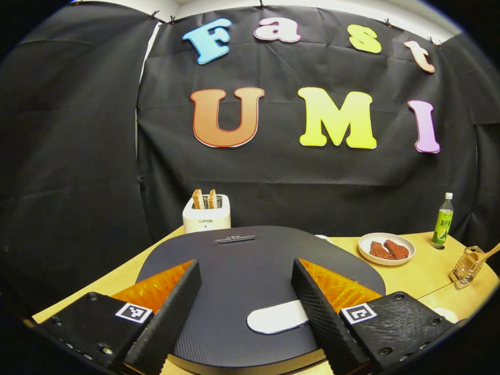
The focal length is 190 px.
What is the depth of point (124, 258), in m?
0.675
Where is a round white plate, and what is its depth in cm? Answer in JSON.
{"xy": [385, 247], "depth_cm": 47.1}
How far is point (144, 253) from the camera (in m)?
0.469
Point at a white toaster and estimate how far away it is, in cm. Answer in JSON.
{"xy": [206, 216], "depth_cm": 44.0}
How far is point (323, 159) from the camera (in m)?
0.687
